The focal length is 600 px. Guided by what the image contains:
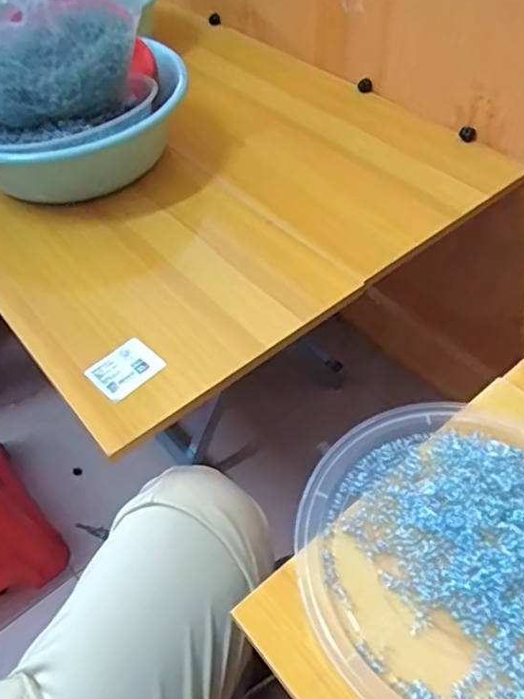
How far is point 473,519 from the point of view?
0.427 m

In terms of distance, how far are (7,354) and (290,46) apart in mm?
772

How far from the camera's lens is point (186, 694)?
423 mm

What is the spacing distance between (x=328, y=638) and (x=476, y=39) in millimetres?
670

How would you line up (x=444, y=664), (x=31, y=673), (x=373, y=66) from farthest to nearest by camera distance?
(x=373, y=66) → (x=31, y=673) → (x=444, y=664)

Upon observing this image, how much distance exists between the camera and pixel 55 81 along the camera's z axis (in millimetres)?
670

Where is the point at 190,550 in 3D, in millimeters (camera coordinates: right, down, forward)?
(-54, 151, 452)

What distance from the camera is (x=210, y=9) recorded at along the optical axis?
3.600 ft

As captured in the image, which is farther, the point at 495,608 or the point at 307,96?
the point at 307,96

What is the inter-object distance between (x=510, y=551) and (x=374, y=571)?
9.3cm

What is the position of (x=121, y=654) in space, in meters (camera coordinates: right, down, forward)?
(-0.099, 0.215, 0.424)

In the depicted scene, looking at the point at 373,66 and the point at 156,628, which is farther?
the point at 373,66

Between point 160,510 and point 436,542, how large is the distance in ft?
0.672

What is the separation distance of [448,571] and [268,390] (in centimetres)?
72.6

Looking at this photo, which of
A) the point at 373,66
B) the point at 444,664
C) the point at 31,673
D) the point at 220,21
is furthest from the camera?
the point at 220,21

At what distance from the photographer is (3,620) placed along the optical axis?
2.962 feet

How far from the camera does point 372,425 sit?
1.561ft

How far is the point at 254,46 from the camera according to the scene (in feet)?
3.134

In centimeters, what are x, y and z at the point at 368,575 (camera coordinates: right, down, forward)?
(7.3, 15.4, 41.4)

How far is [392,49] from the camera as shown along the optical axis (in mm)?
812

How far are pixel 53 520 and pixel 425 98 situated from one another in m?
0.891

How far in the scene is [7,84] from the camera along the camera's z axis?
2.160ft

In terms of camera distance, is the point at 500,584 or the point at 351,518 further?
the point at 351,518
